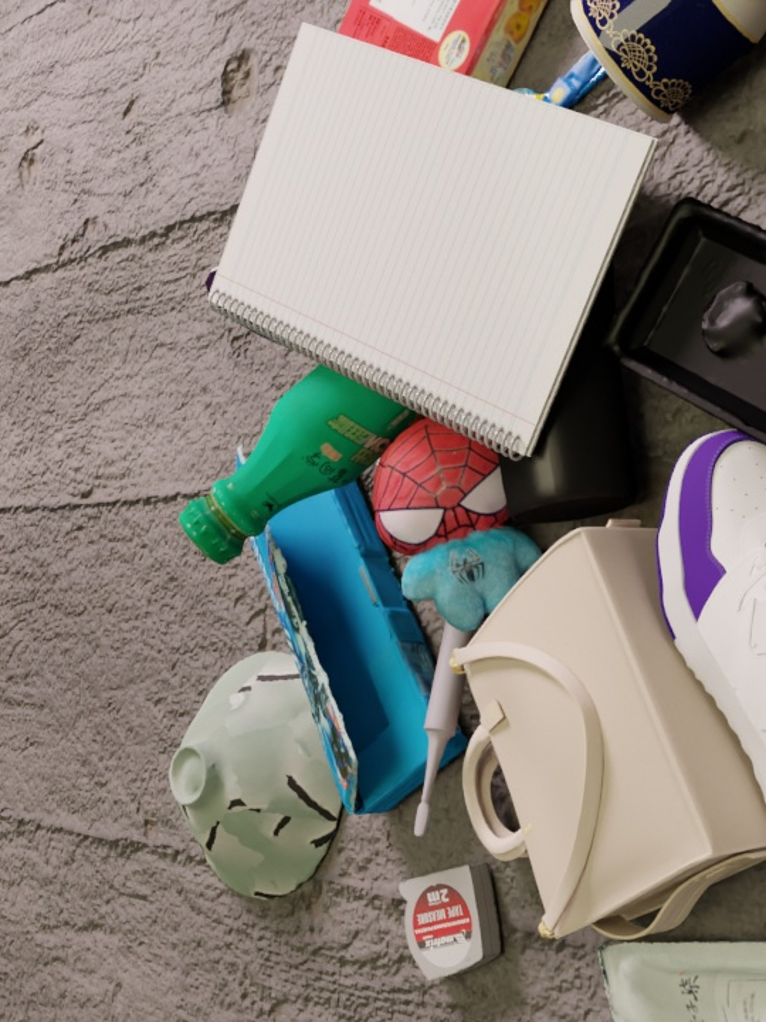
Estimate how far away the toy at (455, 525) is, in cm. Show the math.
Edge pixels: (407, 427), (491, 613)
Physical size ≈ 12.0 cm
Apparent size = √((491 - 407)² + (613 - 427)²) = 204 px
Focal length ≈ 1300 px
Distance from the camera = focal length × physical size / apparent size = 1300 × 12.0 / 204 = 76.5 cm
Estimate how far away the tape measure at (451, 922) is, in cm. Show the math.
Edge pixels: (441, 870), (463, 972)
Physical size ≈ 6.2 cm
Apparent size = √((463 - 441)² + (972 - 870)²) = 104 px
Distance from the camera = focal length × physical size / apparent size = 1300 × 6.2 / 104 = 77.5 cm
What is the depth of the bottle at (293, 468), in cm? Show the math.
Edge pixels: (203, 553), (370, 388)
Physical size ≈ 14.4 cm
Apparent size = √((370 - 203)² + (553 - 388)²) = 235 px
Distance from the camera = focal length × physical size / apparent size = 1300 × 14.4 / 235 = 79.7 cm
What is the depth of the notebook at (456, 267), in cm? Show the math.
Edge pixels: (249, 173), (596, 299)
Physical size ≈ 20.6 cm
Apparent size = √((596 - 249)² + (299 - 173)²) = 369 px
Distance from the camera = focal length × physical size / apparent size = 1300 × 20.6 / 369 = 72.6 cm
